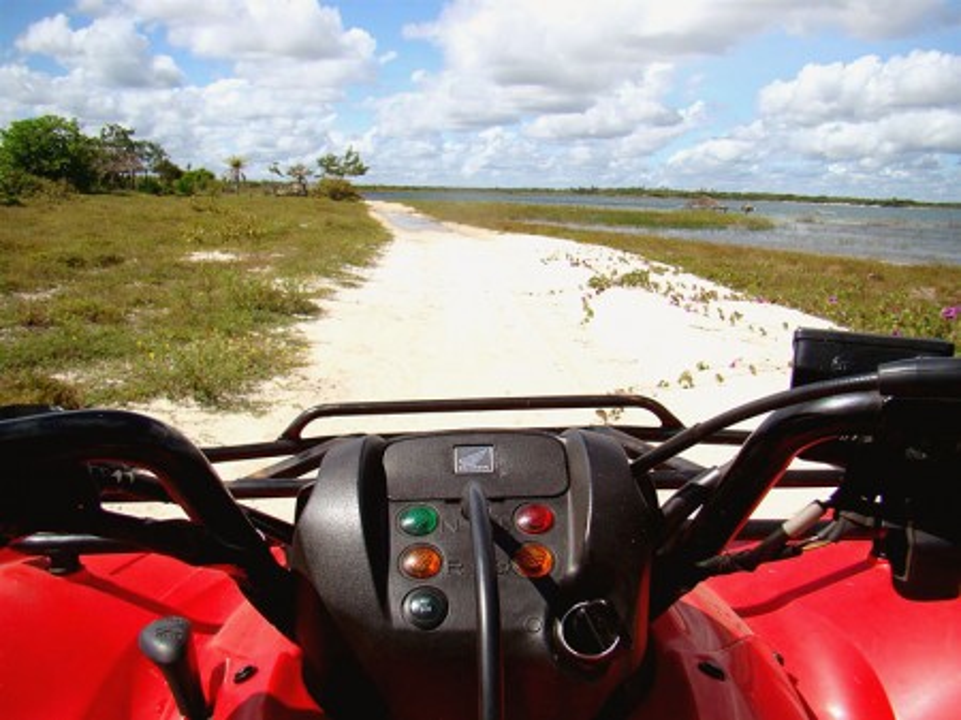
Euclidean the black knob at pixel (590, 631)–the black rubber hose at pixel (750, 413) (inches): 6.9
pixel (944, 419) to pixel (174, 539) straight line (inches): 19.7
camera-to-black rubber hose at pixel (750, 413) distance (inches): 30.4
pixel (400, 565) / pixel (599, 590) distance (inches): 5.2
